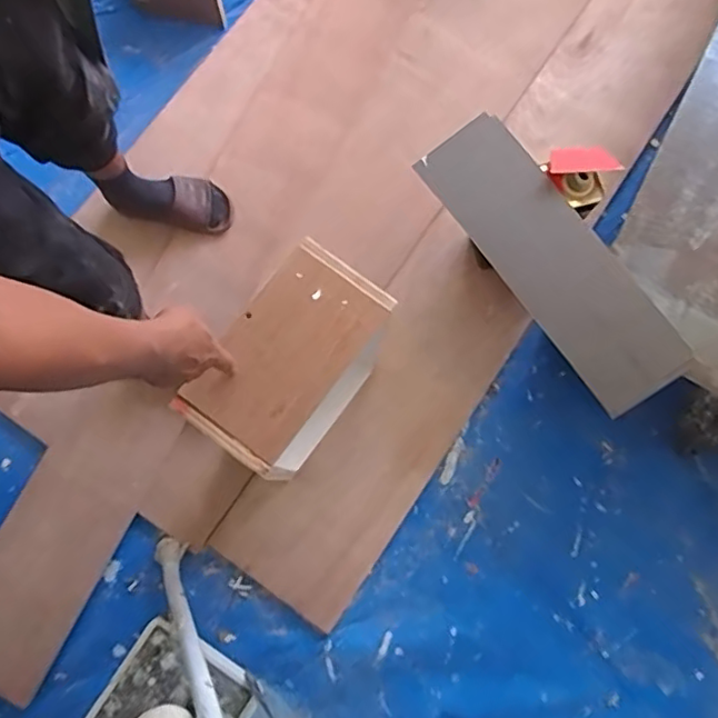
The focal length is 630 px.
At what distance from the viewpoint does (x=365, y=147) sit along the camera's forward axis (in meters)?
1.347

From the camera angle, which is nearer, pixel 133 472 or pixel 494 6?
pixel 133 472

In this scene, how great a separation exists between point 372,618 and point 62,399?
0.704m

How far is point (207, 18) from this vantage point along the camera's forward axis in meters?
1.367

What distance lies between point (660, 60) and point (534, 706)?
1.309 metres

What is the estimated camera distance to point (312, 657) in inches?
44.39

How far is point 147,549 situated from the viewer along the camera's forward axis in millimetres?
1157

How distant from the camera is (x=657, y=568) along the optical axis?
115.2cm

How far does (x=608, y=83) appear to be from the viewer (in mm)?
1330

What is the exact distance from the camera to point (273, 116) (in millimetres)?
1319

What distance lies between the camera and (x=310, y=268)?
0.791 meters

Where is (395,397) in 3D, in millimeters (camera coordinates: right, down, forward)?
(72, 76, 1248)

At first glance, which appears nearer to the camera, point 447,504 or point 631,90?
point 447,504

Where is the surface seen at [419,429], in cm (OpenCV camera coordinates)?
(11.8, 13.7, 122.3)

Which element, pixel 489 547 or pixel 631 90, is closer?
pixel 489 547

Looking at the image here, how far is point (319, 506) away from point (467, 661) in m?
0.381

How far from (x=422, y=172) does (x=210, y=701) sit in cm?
83.6

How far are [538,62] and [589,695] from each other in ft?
4.151

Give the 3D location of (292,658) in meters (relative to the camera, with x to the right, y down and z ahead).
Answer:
(-0.119, 0.539, 1.131)

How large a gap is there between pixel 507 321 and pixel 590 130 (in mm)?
451

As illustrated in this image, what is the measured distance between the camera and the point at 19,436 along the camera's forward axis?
120.6 centimetres
